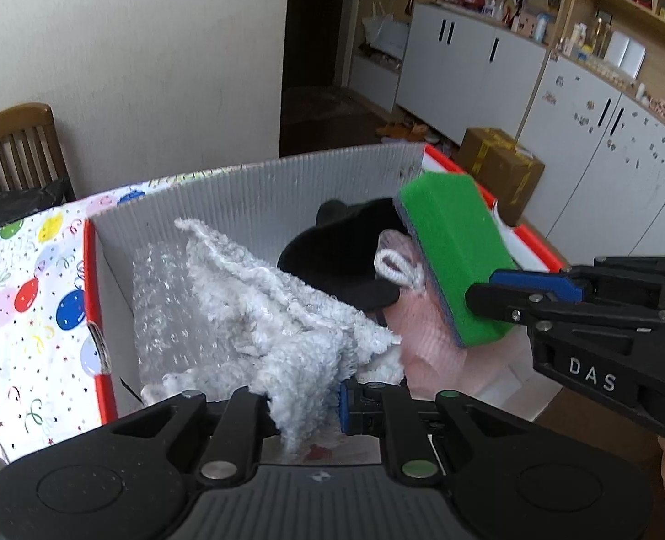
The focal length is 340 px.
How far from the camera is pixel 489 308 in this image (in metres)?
0.15

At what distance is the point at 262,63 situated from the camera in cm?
90.2

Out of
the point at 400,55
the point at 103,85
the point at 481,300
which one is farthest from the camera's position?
the point at 400,55

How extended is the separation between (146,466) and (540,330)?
0.12 m

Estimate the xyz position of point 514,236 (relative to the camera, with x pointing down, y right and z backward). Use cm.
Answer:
(-2.5, 12.7, -21.5)

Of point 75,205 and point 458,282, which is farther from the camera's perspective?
point 75,205

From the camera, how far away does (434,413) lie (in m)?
0.09

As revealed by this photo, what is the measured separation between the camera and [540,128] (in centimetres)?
129.2

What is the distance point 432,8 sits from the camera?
1.52 metres

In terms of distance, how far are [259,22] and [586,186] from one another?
1430mm

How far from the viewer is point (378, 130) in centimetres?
209.6

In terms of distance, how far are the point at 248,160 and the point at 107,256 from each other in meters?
1.03

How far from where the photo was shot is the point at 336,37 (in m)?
2.30

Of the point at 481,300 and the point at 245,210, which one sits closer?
the point at 481,300

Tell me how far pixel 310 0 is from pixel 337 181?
2.60m

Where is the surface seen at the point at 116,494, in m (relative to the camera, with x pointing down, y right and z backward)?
(0.039, -0.037, -0.041)

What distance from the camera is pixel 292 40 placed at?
2160mm

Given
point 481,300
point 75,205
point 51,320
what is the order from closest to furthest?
point 481,300
point 51,320
point 75,205

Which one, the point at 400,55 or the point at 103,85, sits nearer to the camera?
the point at 103,85

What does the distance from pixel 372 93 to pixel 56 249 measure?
248.5 cm

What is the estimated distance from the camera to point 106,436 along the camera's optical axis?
57 mm

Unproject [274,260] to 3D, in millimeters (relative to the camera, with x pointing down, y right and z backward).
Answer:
(-8, -47, -276)

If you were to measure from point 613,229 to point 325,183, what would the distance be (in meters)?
1.52
